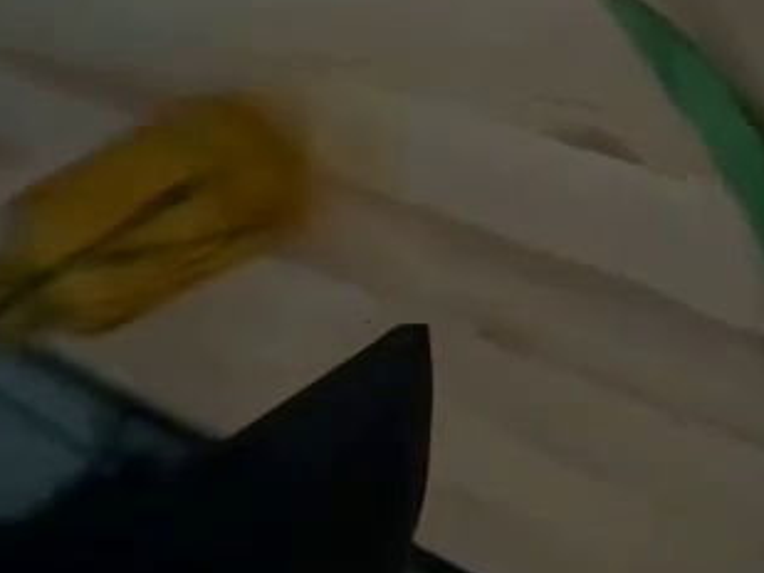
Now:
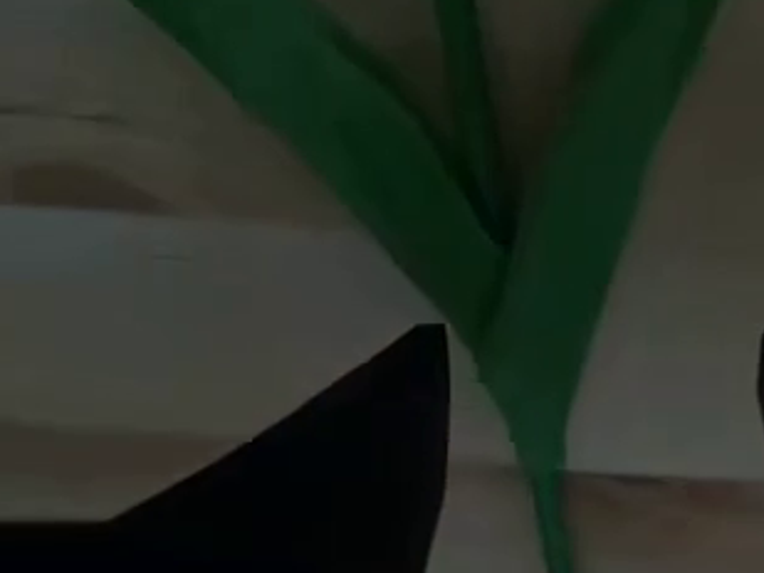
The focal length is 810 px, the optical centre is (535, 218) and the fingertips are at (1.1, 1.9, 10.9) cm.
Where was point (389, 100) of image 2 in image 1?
[761, 129]
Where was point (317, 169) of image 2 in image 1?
[721, 157]
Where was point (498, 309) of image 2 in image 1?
out of view
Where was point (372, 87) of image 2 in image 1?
[752, 132]
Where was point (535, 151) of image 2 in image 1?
out of view
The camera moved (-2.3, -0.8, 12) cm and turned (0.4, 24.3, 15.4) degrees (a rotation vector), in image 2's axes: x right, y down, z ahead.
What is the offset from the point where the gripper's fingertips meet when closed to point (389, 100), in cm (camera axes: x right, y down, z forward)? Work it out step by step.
Match in image 1: (761, 129)
Lens distortion: small, but the parallax is too slight for a reliable depth
Estimated depth: about 9.8 cm
Right of the camera = (x - centre x) * depth / focal length = (389 - 535) * 9.8 / 810 = -1.8 cm
Down from the camera = (y - centre y) * depth / focal length = (100 - 218) * 9.8 / 810 = -1.4 cm
From the fingertips = (right, down, depth) - fingertips = (-1.8, -1.4, 9.8) - (1.1, 1.9, 10.9) = (-2.9, -3.3, -1.1) cm
If I closed now, would that point be between the fingertips? no
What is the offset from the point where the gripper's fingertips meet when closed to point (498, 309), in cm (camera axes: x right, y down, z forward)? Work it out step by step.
Match in image 1: out of view, so can't triangulate
Estimated depth: about 11.3 cm
Right of the camera = (x - centre x) * depth / focal length = (498 - 535) * 11.3 / 810 = -0.5 cm
Down from the camera = (y - centre y) * depth / focal length = (309 - 218) * 11.3 / 810 = 1.3 cm
From the fingertips = (right, down, depth) - fingertips = (-0.5, 1.3, 11.3) - (1.1, 1.9, 10.9) = (-1.6, -0.6, 0.4) cm
If I closed now, would that point be between the fingertips? maybe
